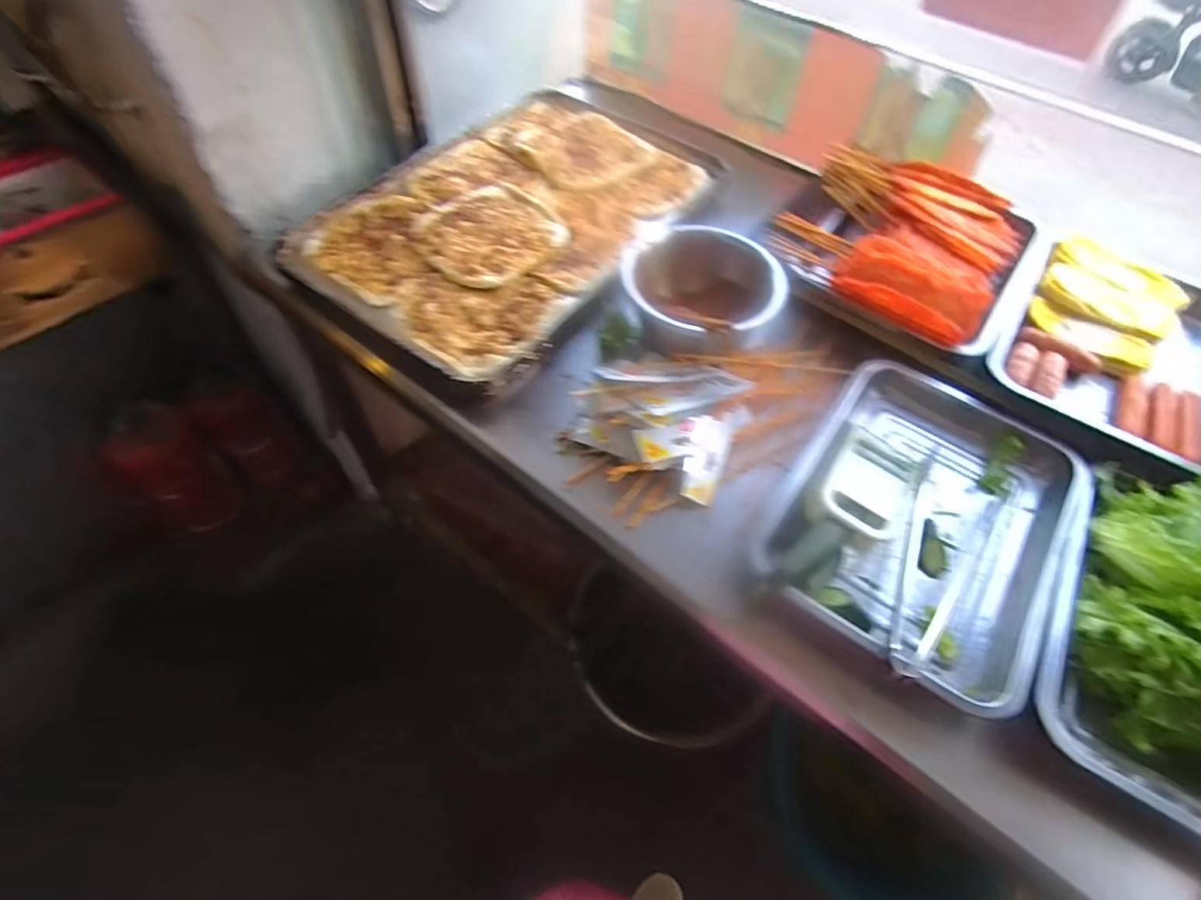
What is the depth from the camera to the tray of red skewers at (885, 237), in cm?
80.5
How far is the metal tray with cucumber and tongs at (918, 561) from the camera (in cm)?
62.2
